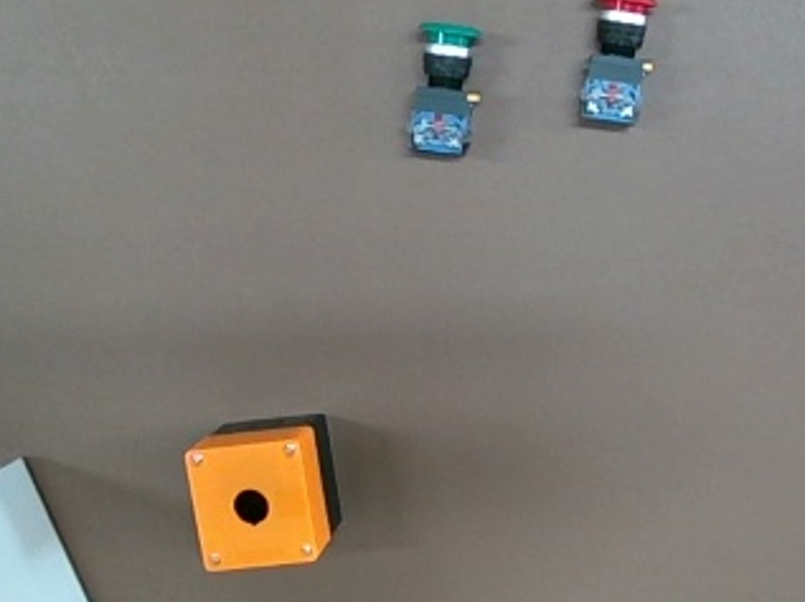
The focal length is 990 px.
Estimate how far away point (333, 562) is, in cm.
67.3
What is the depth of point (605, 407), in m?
0.649
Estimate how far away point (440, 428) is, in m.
0.655
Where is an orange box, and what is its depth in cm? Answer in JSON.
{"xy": [265, 488], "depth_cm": 60.0}
